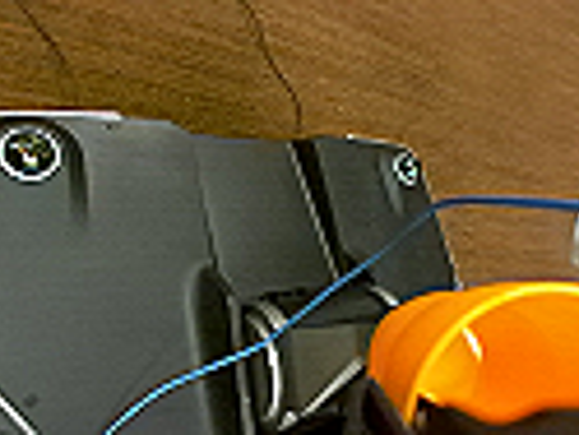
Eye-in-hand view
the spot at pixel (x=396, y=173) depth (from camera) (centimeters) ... 70
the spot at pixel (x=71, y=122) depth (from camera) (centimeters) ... 46
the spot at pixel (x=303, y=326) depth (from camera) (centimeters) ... 38
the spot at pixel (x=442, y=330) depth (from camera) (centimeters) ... 14
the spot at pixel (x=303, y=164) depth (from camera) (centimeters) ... 65
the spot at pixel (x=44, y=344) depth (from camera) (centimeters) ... 39
